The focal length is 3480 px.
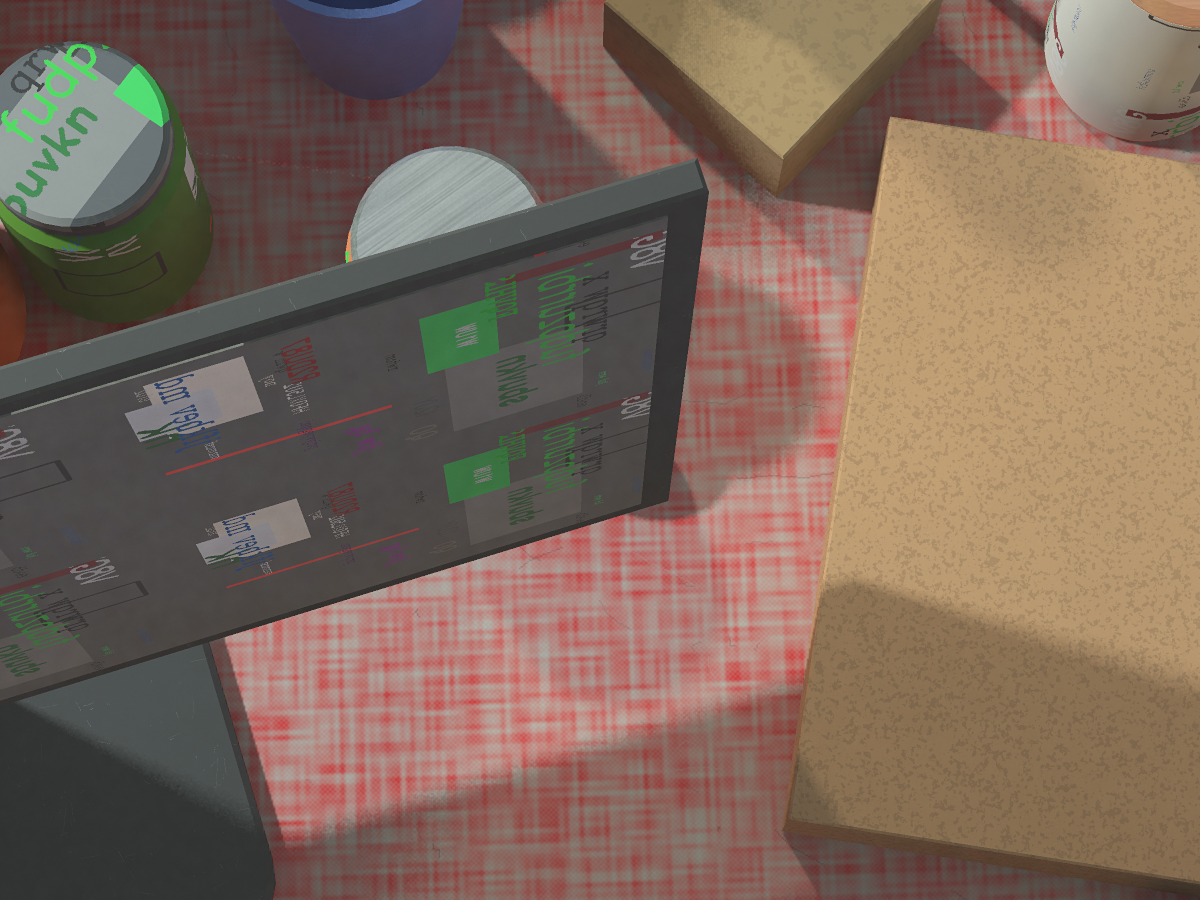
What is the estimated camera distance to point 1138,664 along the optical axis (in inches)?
43.25

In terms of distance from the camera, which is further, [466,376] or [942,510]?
[942,510]

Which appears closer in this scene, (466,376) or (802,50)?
(466,376)

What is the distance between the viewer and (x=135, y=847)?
1.109 meters

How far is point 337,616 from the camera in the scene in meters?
1.136

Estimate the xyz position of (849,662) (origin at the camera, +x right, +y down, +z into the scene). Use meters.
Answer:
(0.079, 0.067, 1.098)

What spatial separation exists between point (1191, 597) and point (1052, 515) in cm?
5.1

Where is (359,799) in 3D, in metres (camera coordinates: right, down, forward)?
(-0.078, 0.113, 1.123)

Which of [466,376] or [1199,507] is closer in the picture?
[466,376]

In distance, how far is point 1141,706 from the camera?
1096mm

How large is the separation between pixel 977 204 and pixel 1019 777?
187 millimetres

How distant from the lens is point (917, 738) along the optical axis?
1093mm

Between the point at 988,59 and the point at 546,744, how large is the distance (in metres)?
0.277

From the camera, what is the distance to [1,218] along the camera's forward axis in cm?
107.3

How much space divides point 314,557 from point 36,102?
0.188 m

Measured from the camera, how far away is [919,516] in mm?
1109

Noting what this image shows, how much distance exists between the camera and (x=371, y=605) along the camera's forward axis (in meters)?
1.137

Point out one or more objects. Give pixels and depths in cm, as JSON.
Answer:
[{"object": "jar", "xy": [100, 183], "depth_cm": 105.1}]
